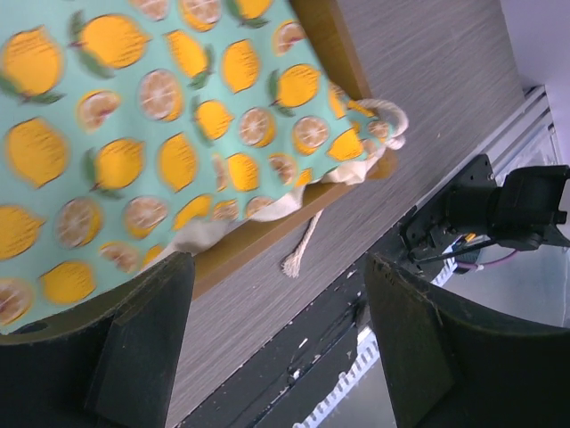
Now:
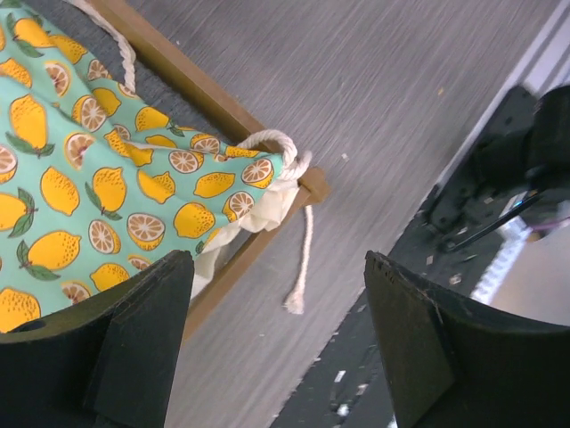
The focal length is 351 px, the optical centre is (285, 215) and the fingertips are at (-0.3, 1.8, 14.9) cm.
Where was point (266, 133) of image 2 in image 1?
[382, 103]
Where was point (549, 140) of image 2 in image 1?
[510, 203]
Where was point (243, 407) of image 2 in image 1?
[216, 351]
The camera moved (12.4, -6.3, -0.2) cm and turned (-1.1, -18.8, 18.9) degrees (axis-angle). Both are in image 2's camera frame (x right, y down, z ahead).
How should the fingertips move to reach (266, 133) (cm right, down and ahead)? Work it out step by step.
Same point in image 1: (382, 103)
Lens distortion: small
Corrected for the turn = (382, 103) rotated by (1.1, 18.8, -18.9) degrees = (470, 29)
Shift in x = 470 - 266 = 204 px
Pixels from centre = 470 - 285 = 185 px
Depth = (focal length * move right - pixels from centre * move ahead) / shift = (351 * 12.4 - 185 * (-0.2)) / 204 = (4352.4 - (-37)) / 204 = 4389.4 / 204 = 21.5 cm
Right of the camera = (x - centre x) * depth / focal length = (266 - 285) * 21.5 / 351 = -1.2 cm
Down from the camera = (y - centre y) * depth / focal length = (133 - 215) * 21.5 / 351 = -5.0 cm
From the fingertips = (right, down, depth) - fingertips = (-1.2, -5.0, 21.5) - (-0.3, 1.8, 14.9) = (-0.9, -6.8, 6.6) cm
Between the fingers? no
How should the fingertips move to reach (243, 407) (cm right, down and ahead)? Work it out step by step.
Same point in image 1: (216, 351)
Lens distortion: small
Corrected for the turn = (216, 351) rotated by (1.1, 18.8, -18.9) degrees = (377, 341)
Shift in x = 377 - 243 = 134 px
Pixels from centre = 377 - 285 = 92 px
Depth = (focal length * move right - pixels from centre * move ahead) / shift = (351 * 12.4 - 92 * (-0.2)) / 134 = (4352.4 - (-18.4)) / 134 = 4370.8 / 134 = 32.6 cm
Right of the camera: about -4.0 cm
Down from the camera: about 18.0 cm
From the fingertips = (right, down, depth) - fingertips = (-4.0, 18.0, 32.6) - (-0.3, 1.8, 14.9) = (-3.7, 16.2, 17.7) cm
Between the fingers? no
